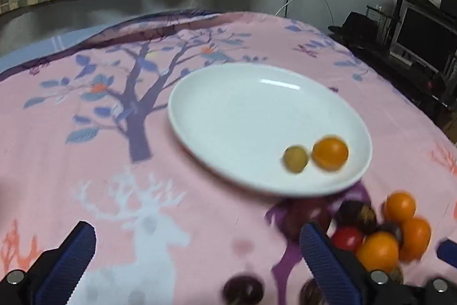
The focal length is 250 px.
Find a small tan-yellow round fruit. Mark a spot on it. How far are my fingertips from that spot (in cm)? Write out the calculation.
Where the fingertips would meet: pixel (196, 220), depth ≈ 13.1 cm
Small tan-yellow round fruit: pixel (295, 157), depth ≈ 24.0 cm
Ahead = object depth − fingertip depth = 24.0 − 13.1 = 10.9 cm
Right of the fingertips ≈ 9.8 cm
Down from the fingertips ≈ -3.2 cm
Straight-line distance = √(ahead² + right² + down²) = √(10.9² + 9.8² + (-3.2)²) = 15.0 cm
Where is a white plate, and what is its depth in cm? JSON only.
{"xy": [238, 114], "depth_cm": 32.5}
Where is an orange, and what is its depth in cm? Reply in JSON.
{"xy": [379, 252], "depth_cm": 14.7}
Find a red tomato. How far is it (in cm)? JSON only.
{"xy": [347, 237], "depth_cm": 18.0}
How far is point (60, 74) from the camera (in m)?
0.40
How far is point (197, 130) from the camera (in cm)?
29.0
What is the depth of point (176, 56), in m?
0.45
